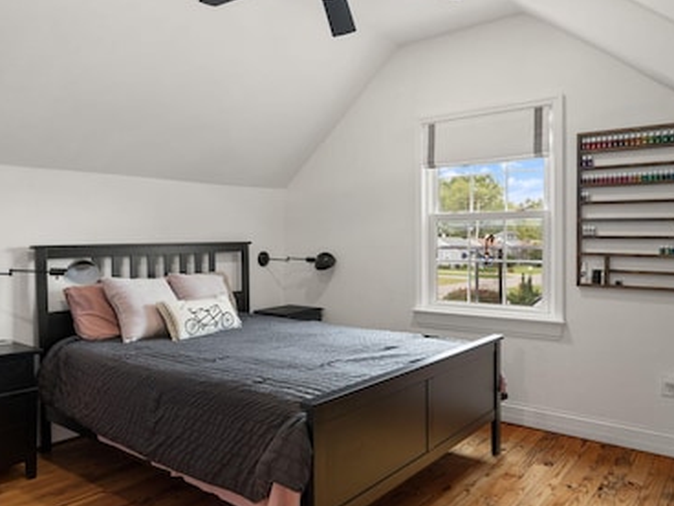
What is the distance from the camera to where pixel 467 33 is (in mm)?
4079

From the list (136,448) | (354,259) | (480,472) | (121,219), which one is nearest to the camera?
(136,448)

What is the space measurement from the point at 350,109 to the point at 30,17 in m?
2.62

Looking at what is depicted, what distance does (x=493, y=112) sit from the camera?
400 centimetres

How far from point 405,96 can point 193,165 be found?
1734mm

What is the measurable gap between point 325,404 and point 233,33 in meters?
2.37

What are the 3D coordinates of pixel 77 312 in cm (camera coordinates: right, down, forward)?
(-159, 36, 349)

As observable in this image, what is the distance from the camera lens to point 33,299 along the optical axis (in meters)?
3.54

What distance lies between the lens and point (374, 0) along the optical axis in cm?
361

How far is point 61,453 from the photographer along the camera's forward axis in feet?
11.4

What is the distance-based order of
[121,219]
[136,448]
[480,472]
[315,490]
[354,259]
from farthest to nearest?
[354,259]
[121,219]
[480,472]
[136,448]
[315,490]

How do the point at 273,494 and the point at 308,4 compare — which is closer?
the point at 273,494

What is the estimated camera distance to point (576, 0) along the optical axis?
3141mm

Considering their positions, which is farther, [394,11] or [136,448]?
[394,11]

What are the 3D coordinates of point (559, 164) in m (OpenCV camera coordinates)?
(1.46, -0.59, 3.74)

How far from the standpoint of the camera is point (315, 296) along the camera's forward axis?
507 cm

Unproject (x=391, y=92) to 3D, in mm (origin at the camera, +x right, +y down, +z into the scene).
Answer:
(430, -1285, 4503)

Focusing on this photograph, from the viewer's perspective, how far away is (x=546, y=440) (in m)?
3.69

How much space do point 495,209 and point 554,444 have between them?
160 centimetres

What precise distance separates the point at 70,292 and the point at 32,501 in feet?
3.93

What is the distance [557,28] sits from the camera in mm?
3658

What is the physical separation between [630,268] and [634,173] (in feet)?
1.89

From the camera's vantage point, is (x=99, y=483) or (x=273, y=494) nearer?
(x=273, y=494)
